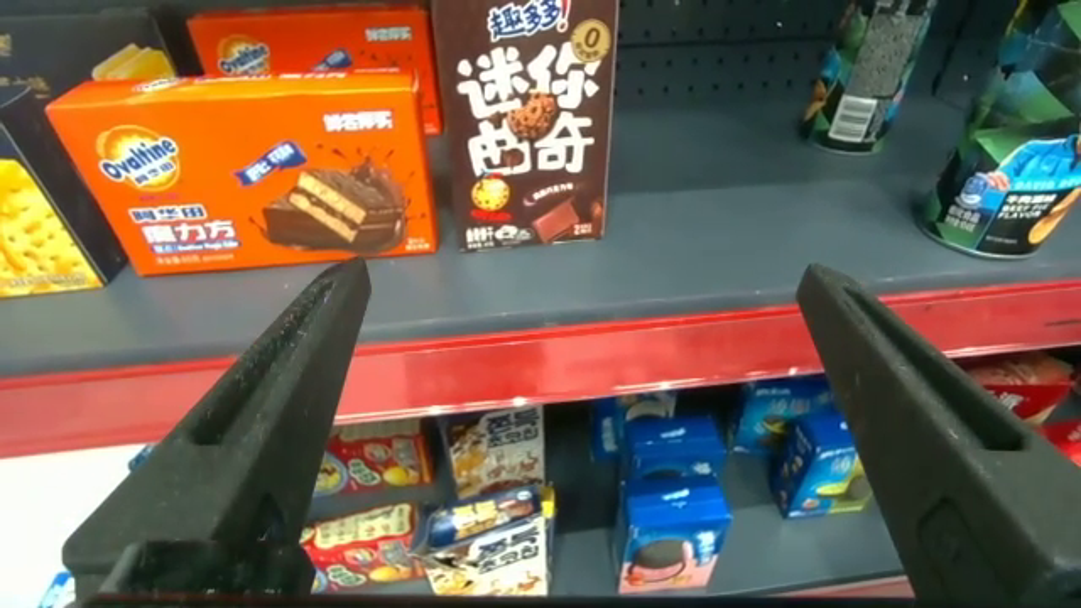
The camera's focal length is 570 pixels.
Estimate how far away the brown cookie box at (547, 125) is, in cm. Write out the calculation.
Physical size ≈ 8.8 cm
Edge pixels: (446, 125), (608, 125)
Size in the image = 608 - 446 = 162 px
Depth = focal length * physical size / size in the image = 570 * 8.8 / 162 = 31.0 cm
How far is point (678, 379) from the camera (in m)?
0.315
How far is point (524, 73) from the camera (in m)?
0.282
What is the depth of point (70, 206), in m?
0.289
